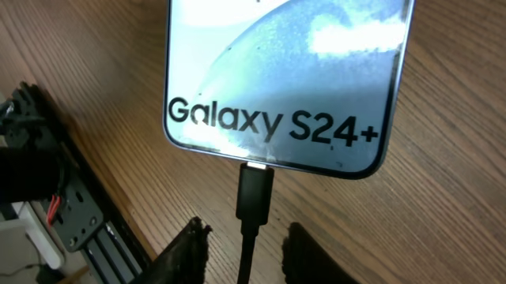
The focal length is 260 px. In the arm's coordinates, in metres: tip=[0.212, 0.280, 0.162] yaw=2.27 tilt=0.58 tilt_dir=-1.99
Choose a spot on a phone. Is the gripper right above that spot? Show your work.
Phone: at (283, 68)
Going straight down, the gripper lands at: (250, 234)
Offset right in the picture: about 0.015 m
Offset up in the picture: about 0.055 m
Picture right, in the arm's axes = (cos(yaw), sin(yaw)) = (cos(2.27), sin(2.27)) = (-0.644, 0.765)
Picture up, in the arm's axes = (-sin(yaw), cos(yaw)) = (-0.765, -0.644)
Move = offset right * picture right + offset up * picture up = 0.015 * (-0.644, 0.765) + 0.055 * (-0.765, -0.644) = (-0.052, -0.024) m
Target = tip + move = (0.212, 0.280) + (-0.052, -0.024) = (0.160, 0.256) m
Distance to move = sqrt((-0.052)^2 + (-0.024)^2) = 0.057 m
Lined up (within 0.02 m)? 0.057 >= 0.02, so no
